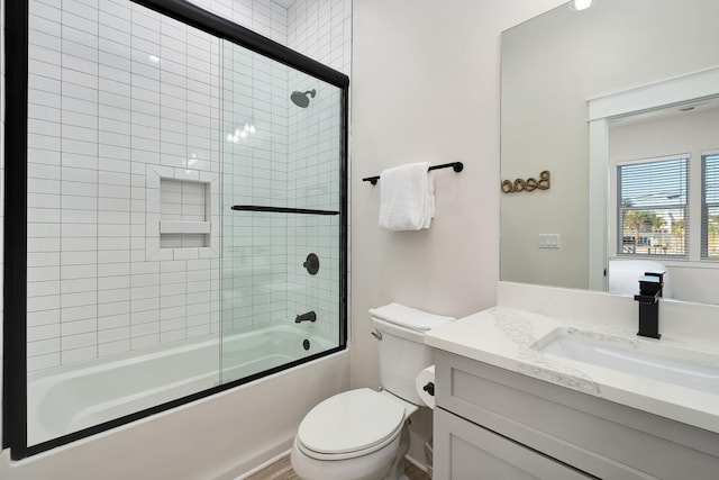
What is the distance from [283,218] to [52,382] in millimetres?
1380

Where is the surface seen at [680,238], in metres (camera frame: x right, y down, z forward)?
(0.95, 0.00, 0.92)

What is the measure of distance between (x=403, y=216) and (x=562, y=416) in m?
0.94

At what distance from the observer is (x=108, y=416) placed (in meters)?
1.49

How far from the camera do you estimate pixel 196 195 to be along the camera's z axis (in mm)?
2037

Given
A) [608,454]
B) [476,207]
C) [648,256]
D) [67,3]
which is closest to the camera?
[608,454]

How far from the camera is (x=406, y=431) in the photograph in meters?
1.38

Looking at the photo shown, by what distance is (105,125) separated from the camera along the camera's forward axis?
171 centimetres

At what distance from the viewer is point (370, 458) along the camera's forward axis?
3.55 ft

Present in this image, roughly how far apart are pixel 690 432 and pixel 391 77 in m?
1.72

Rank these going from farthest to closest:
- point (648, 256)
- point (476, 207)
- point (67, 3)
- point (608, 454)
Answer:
1. point (67, 3)
2. point (476, 207)
3. point (648, 256)
4. point (608, 454)

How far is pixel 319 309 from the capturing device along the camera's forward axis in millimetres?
1941

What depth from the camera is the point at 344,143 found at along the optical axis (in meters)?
1.94

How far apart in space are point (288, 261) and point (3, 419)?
121 cm

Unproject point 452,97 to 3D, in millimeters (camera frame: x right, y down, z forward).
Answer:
(419, -645, 1412)

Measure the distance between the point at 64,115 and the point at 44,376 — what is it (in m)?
1.31

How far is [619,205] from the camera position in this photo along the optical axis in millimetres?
1015

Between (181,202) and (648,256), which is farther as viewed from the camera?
(181,202)

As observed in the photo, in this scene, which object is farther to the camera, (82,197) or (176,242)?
(176,242)

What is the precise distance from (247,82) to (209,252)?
1.07 m

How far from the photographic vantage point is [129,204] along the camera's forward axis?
1.79 metres

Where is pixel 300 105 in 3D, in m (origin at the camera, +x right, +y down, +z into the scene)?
(-0.35, -0.80, 1.86)

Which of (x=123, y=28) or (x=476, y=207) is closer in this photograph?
(x=476, y=207)
